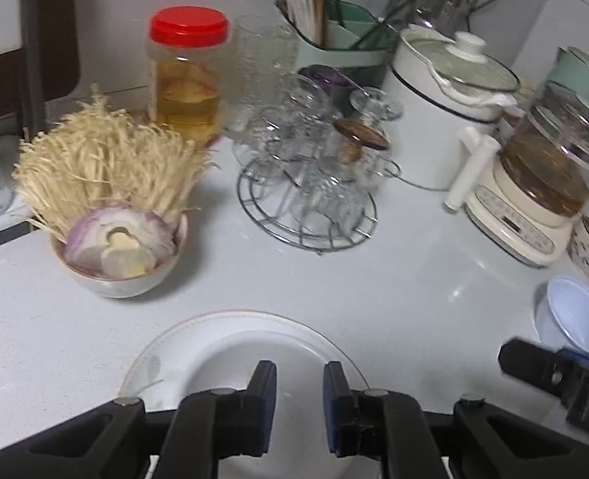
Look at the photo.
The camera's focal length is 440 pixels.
1. Estimate depth: the red-lidded jar at (186,77). (Unit: centimeters) Number only.
46.8
2. The bowl at (121,265) from the plate at (215,348), distance (centimeters)? Number only.
9.6
3. how much farther is pixel (467,327) compared to the bowl at (121,265)
(Unit: centimeters) Number only.
13.9
4. Could you estimate how far the white pot at (450,107) is from the camera (centimeters)? Number only.
50.6
5. What distance separates pixel (453,23) from the camera (centimeters)? Number only.
61.8
6. Distance of the white pot at (450,107) relative to the red-lidded jar at (186,77) (centimeters)? Number only.
31.8
7. Along the viewing direction, how far away is the plate at (215,348) (centimeters)? Number only.
33.2
